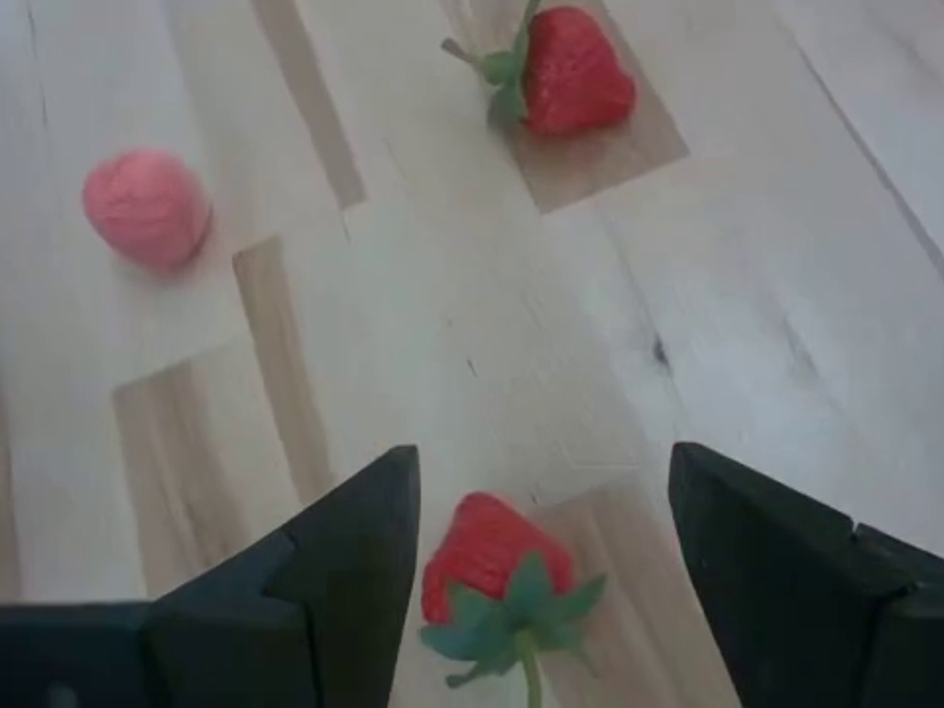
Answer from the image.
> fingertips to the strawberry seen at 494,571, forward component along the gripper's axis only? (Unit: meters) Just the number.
0.007
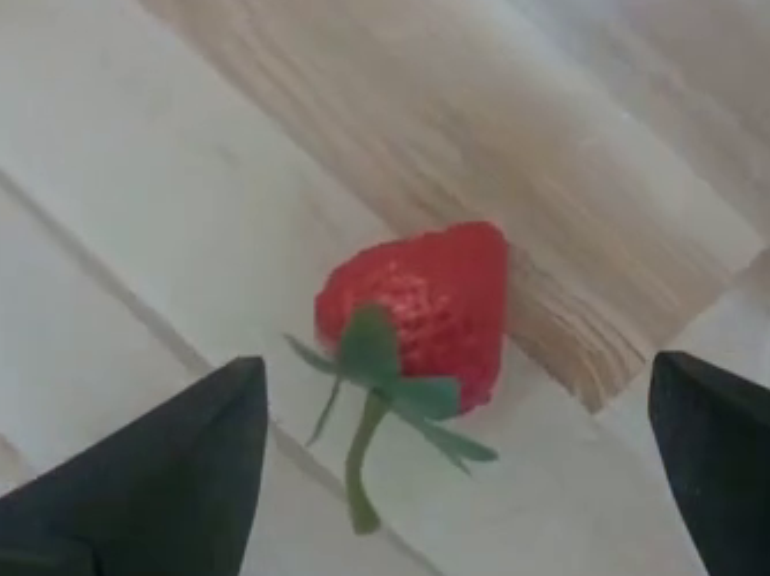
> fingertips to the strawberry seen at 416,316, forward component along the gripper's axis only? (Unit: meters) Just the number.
0.007
